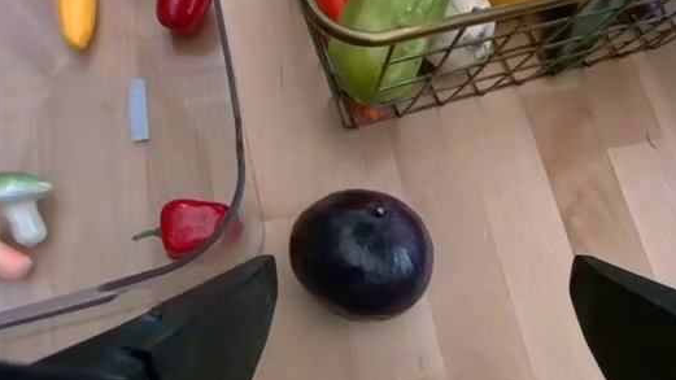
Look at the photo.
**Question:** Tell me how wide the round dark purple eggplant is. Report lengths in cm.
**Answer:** To fit around the round dark purple eggplant, the fingers should spread 6.6 cm.

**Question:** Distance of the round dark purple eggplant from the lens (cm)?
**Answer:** The estimated depth of the round dark purple eggplant from the camera is 18.5 cm.

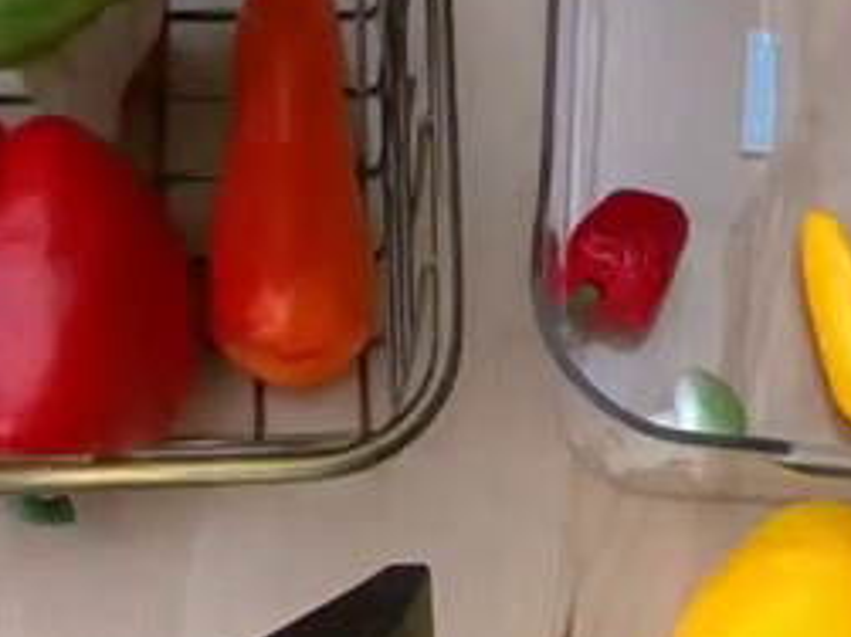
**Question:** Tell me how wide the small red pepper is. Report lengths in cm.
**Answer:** To fit around the small red pepper, the fingers should spread 2.8 cm.

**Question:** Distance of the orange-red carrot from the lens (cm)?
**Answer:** The estimated depth of the orange-red carrot from the camera is 26.7 cm.

